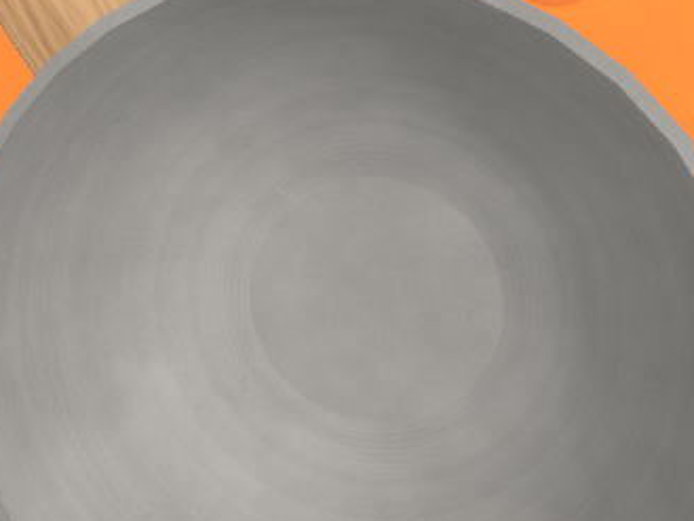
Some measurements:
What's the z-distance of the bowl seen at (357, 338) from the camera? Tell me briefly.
Roughly 0.272 meters from the viewpoint.
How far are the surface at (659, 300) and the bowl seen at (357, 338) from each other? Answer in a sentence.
I get 0.084 meters.
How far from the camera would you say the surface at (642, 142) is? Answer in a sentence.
The depth is 0.197 meters.
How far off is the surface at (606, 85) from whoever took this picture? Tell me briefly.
Estimated at 0.186 meters.
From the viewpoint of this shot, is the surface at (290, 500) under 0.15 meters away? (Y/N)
N
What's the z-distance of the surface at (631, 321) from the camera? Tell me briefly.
About 0.234 meters.
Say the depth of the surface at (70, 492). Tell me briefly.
Somewhere near 0.246 meters.
